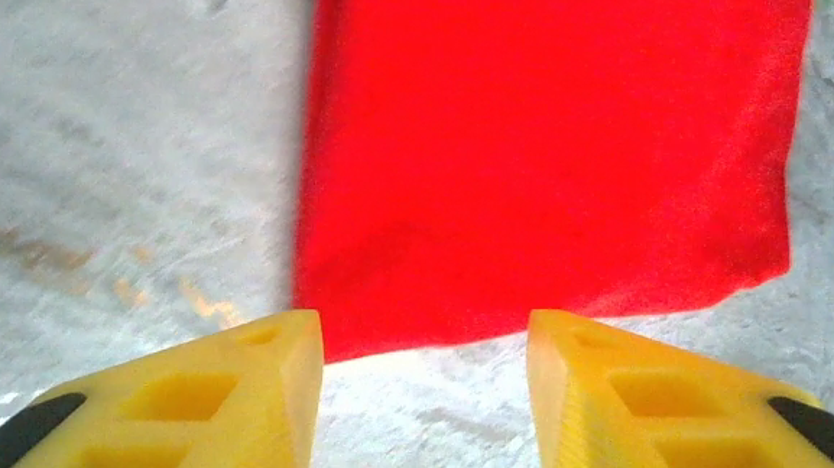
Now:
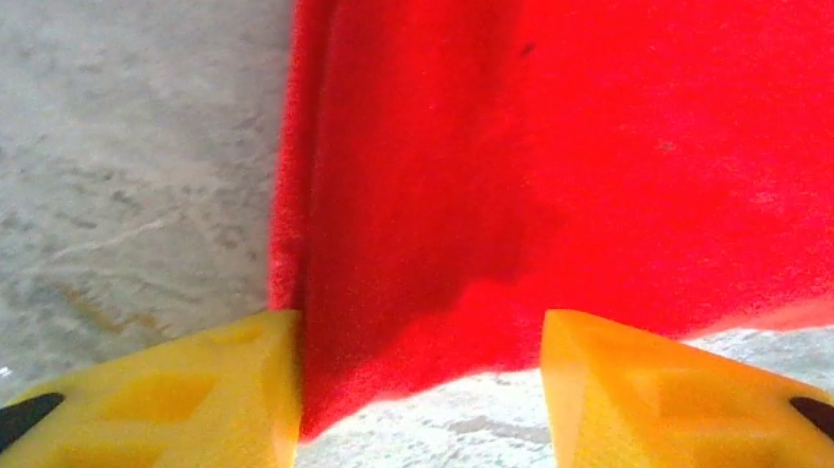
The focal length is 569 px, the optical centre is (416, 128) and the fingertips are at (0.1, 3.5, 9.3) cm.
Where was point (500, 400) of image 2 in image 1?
[450, 394]
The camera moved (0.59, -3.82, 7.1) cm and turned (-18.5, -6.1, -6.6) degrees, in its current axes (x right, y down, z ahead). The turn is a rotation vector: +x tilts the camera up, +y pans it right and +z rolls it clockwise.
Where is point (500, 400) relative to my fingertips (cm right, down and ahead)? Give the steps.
Match in image 1: (450, 394)
Lens distortion: small
Without the rotation = (450, 394) rotated by (18.5, 6.1, 6.6) degrees = (488, 200)
Shift in y = 200 - 400 = -200 px
Pixels from centre = 200 - 128 = 72 px
Depth = (focal length * move down - pixels from centre * move ahead) / shift = (569 * (-3.82) - 72 * 7.1) / (-200) = (-2173.58 - 511.2) / (-200) = -2684.78 / (-200) = 13.4 cm
Right of the camera = (x - centre x) * depth / focal length = (500 - 416) * 13.4 / 569 = 2.0 cm
Down from the camera = (y - centre y) * depth / focal length = (400 - 128) * 13.4 / 569 = 6.4 cm
From the fingertips = (right, down, depth) - fingertips = (2.0, 6.4, 13.4) - (0.1, 3.5, 9.3) = (1.9, 2.9, 4.1) cm
Would the fingertips close on that exact spot? no
